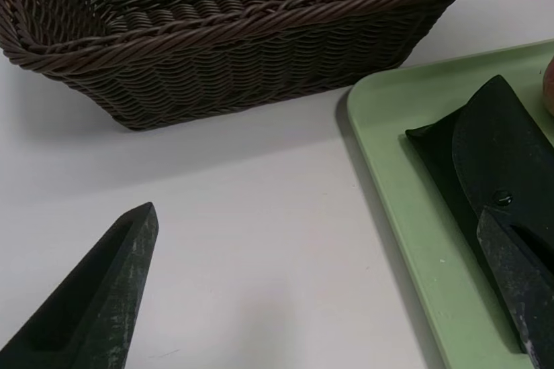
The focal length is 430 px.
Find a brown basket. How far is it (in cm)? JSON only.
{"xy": [203, 47], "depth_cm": 24.6}
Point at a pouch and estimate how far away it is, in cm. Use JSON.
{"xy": [531, 188], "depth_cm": 24.7}
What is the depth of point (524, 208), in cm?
24.4
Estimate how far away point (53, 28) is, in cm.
28.4
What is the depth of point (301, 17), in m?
0.24
